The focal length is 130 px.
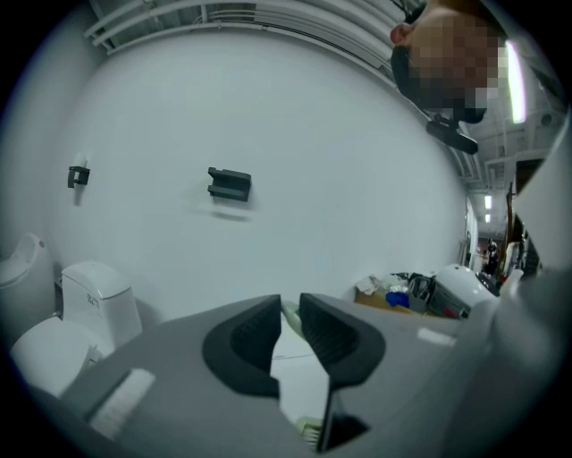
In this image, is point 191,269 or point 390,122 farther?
point 390,122

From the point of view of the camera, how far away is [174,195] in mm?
509

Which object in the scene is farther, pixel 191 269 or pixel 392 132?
pixel 392 132

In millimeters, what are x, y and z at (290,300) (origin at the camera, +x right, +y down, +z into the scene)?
(8, 384, 674)

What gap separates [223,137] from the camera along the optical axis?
0.540 metres

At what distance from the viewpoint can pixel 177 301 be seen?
53.3 cm

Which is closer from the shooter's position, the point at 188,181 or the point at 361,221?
the point at 188,181

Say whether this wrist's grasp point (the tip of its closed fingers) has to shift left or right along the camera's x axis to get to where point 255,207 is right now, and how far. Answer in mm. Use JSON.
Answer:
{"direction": "left", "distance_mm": 166}

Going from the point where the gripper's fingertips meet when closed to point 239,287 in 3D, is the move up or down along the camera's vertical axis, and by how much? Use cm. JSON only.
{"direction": "down", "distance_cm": 23.6}

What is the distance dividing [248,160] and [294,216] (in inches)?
13.70

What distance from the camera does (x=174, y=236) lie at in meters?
0.521

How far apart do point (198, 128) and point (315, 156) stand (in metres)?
0.623

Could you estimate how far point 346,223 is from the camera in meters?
0.714

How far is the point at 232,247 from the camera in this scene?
591mm

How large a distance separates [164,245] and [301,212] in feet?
2.283

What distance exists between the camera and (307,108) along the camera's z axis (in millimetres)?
622

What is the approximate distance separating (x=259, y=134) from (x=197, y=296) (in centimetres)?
87.1

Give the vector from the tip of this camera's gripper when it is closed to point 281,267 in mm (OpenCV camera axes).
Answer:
(-45, 136, 539)

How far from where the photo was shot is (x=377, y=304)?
602 mm

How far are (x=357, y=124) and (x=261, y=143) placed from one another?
65.5cm

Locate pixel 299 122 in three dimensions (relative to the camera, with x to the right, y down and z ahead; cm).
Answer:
(5.7, -57.7, 61.8)

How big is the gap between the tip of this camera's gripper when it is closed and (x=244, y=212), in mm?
545

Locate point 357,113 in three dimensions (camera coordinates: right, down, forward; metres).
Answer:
(0.469, -0.804, 0.700)

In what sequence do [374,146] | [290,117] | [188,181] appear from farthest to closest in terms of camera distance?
[374,146] > [290,117] > [188,181]

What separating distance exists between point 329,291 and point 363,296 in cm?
22.3

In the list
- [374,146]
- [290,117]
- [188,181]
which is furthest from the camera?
[374,146]

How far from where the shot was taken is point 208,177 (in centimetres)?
54.3
